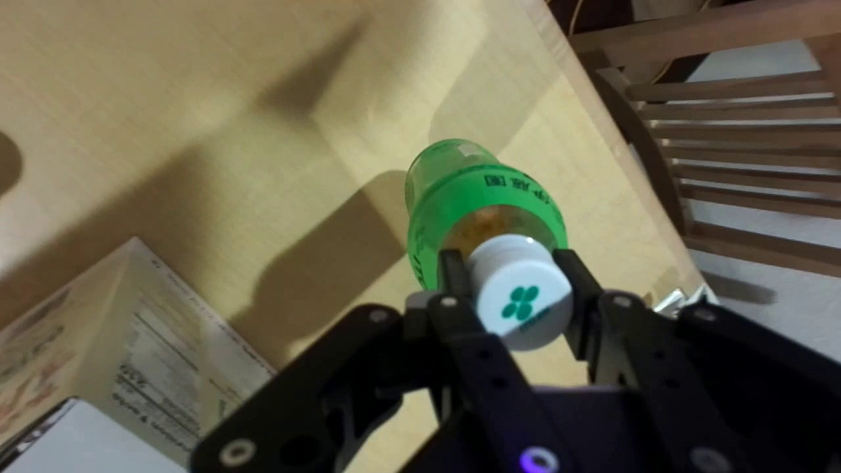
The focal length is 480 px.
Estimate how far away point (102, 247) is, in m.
0.328
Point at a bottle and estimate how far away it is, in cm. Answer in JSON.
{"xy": [483, 211], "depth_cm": 17.9}
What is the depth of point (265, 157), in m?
0.352
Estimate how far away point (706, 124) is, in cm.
80.3
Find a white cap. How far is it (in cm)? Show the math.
Position in the image: (521, 283)
Endpoints: (487, 240), (550, 341)
Size in the image = sqrt((550 - 487)^2 + (341 - 240)^2) = 119 px
Physical size ≈ 3.8 cm
Depth = focal length * physical size / size in the image = 480 * 3.8 / 119 = 15.3 cm
